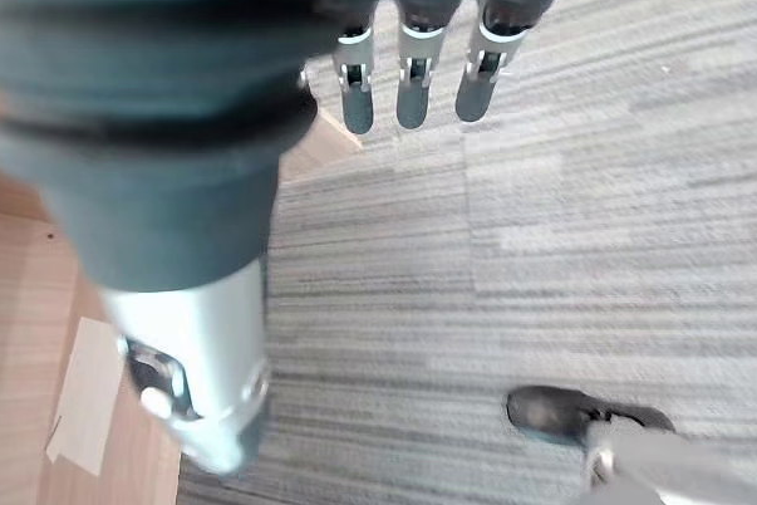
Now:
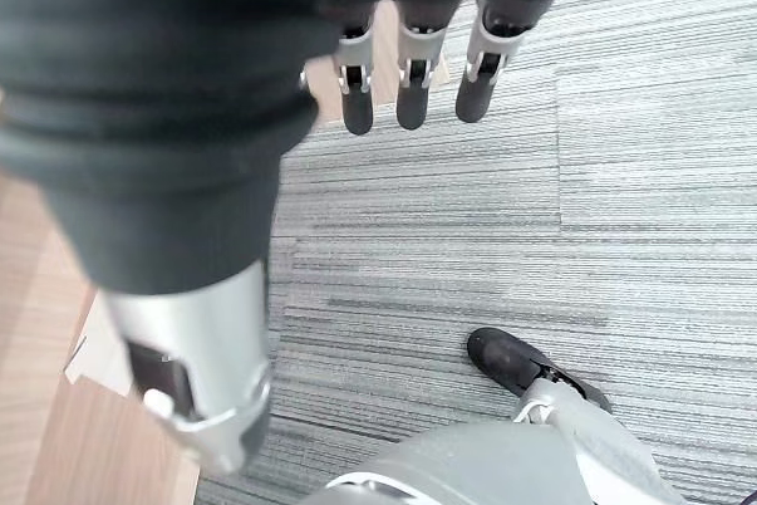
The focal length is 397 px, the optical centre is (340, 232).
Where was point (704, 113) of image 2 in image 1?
[602, 170]
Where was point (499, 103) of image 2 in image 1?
[414, 164]
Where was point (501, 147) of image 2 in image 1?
[418, 210]
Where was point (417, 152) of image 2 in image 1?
[344, 216]
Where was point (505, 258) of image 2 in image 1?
[426, 326]
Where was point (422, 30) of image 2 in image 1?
on the gripper
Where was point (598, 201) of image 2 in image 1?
[506, 266]
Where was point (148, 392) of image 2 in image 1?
on the gripper
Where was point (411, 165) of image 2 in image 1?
[339, 232]
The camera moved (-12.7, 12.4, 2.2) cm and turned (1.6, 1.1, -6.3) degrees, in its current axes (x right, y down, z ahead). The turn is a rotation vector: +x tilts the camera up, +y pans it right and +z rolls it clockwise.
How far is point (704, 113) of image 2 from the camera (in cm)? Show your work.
Match in image 1: (602, 170)
Lens distortion: small
With the camera's turn undone = (602, 170) rotated by (-1.6, -1.1, 6.3) degrees = (595, 210)
Shift in x = 595 - 704 = -109 px
Pixels from centre = 595 - 340 = 255 px
Depth = (focal length * move right - pixels from centre * move ahead) / shift = (397 * (-12.7) - 255 * 2.2) / (-109) = (-5041.9 - 561) / (-109) = -5602.9 / (-109) = 51.4 cm
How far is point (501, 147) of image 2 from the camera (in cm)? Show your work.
Match in image 1: (418, 210)
Lens distortion: small
With the camera's turn undone = (418, 210) rotated by (-1.6, -1.1, 6.3) degrees = (411, 229)
Shift in x = 411 - 501 = -90 px
Pixels from centre = 411 - 340 = 71 px
Depth = (focal length * move right - pixels from centre * move ahead) / shift = (397 * (-12.7) - 71 * 2.2) / (-90) = (-5041.9 - 156.2) / (-90) = -5198.1 / (-90) = 57.8 cm
